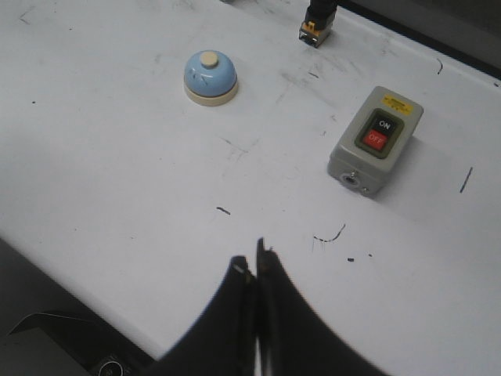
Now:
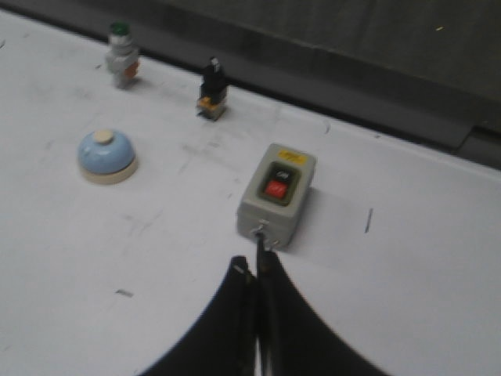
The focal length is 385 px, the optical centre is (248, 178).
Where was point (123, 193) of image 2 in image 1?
[222, 118]
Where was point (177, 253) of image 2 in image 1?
[268, 184]
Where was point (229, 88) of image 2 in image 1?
[338, 10]
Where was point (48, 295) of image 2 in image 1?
[158, 204]
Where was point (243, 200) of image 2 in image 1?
[339, 146]
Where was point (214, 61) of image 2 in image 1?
out of view
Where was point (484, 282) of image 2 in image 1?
out of view
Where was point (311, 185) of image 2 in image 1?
[412, 135]
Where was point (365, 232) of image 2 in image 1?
[460, 191]
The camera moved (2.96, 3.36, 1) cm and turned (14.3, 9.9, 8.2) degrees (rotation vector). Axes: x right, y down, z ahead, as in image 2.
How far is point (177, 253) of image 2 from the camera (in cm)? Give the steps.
Same point in image 1: (268, 184)
Lens distortion: small
Corrected for the turn = (268, 184) rotated by (-14.3, -9.9, -8.2) degrees = (208, 285)
Disparity in y = 285 - 253 = 32 px
Pixels from centre = 285 - 178 = 107 px
Depth = (focal length × move down - pixels from centre × move ahead) / disparity = (385 × 3.36 - 107 × 1) / 32 = (1293.6 - 107) / 32 = 1186.6 / 32 = 37.1 cm
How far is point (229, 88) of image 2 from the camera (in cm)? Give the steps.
Same point in image 1: (338, 10)
Lens distortion: small
Corrected for the turn = (338, 10) rotated by (-14.3, -9.9, -8.2) degrees = (250, 112)
Disparity in y = 112 - 88 = 24 px
Pixels from centre = 112 - 178 = -66 px
Depth = (focal length × move down - pixels from centre × move ahead) / disparity = (385 × 3.36 - (-66) × 1) / 24 = (1293.6 - (-66)) / 24 = 1359.6 / 24 = 56.6 cm
